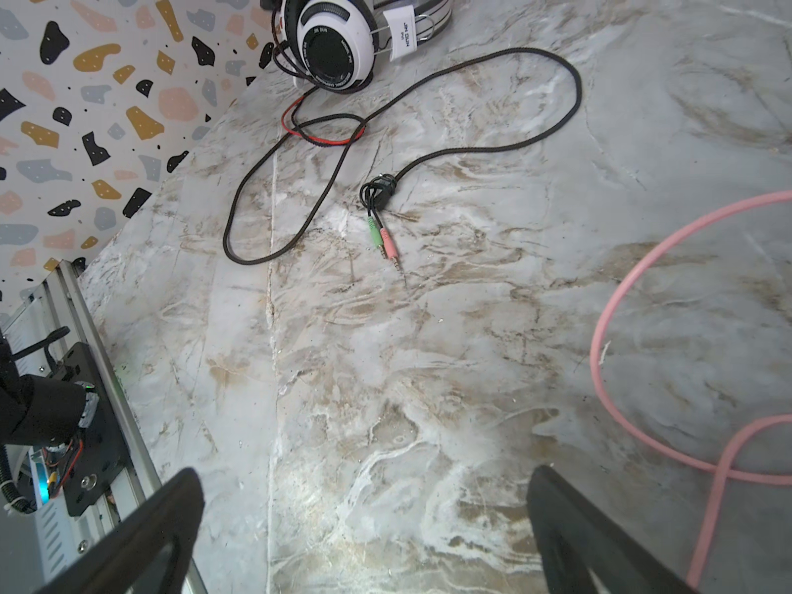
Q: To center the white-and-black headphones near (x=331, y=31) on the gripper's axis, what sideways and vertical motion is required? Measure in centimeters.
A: The gripper should go 3.3 centimeters to the left and 16.6 centimeters up.
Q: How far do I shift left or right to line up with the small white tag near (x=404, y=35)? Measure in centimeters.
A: Close to 5.0 centimeters to the right.
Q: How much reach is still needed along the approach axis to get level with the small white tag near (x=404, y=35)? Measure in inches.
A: About 16.2 inches along the axis.
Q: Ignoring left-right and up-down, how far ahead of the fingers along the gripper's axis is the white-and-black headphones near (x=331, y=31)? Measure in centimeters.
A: Approx. 39.8 centimeters.
